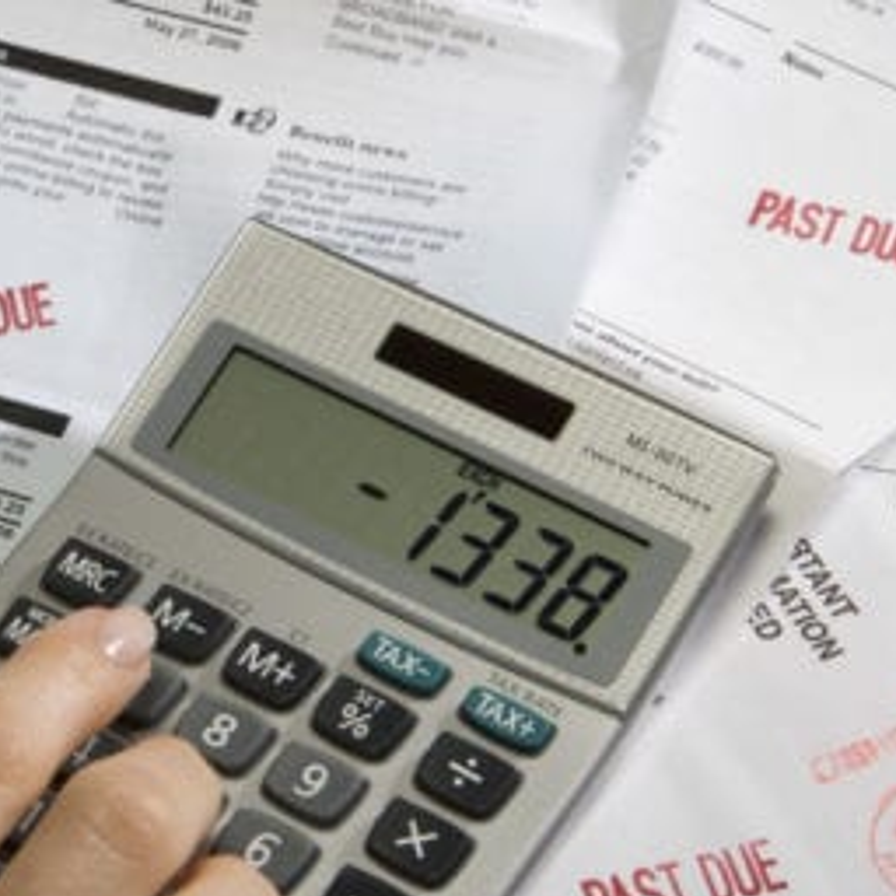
Operator: Can u tell how long the calculator lcd display is
(in m)
Robot: 0.070 m
